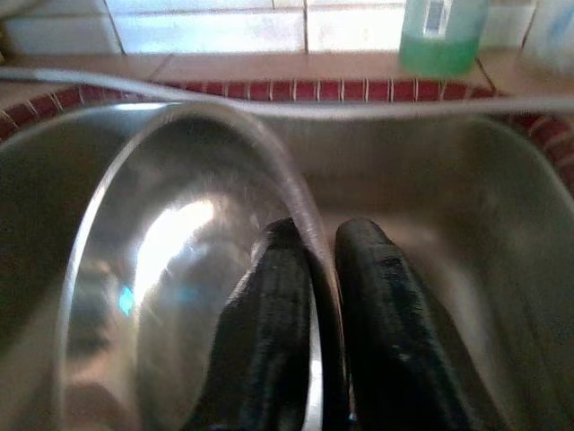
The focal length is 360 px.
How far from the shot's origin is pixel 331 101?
0.29 metres

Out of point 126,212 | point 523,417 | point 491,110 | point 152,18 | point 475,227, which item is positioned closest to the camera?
point 126,212

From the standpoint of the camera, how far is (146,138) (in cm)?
14.9

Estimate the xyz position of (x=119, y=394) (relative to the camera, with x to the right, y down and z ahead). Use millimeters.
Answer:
(-79, 87, 170)

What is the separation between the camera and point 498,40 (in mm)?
317

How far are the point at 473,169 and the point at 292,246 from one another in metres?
0.24

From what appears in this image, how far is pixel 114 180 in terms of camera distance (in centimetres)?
16.7

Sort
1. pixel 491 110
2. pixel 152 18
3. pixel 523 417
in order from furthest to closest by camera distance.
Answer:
1. pixel 152 18
2. pixel 491 110
3. pixel 523 417

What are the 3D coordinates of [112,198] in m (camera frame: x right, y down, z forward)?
(-0.082, -0.006, 0.171)

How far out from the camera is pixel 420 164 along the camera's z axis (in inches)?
11.71

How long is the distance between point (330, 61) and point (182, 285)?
251 millimetres

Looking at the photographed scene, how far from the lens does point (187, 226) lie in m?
0.17

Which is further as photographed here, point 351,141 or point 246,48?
point 246,48

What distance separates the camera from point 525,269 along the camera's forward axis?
23.9 cm

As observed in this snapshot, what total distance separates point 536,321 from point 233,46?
0.34 m

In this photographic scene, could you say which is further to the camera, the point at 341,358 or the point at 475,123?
the point at 475,123

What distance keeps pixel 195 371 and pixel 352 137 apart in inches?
8.27

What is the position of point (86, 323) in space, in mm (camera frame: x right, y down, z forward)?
(-100, 56, 179)

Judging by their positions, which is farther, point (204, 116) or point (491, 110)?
point (491, 110)

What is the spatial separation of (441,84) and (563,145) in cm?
9.8

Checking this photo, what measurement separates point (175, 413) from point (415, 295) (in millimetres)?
142

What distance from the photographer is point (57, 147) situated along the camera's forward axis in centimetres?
31.1

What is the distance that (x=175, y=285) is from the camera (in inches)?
6.81
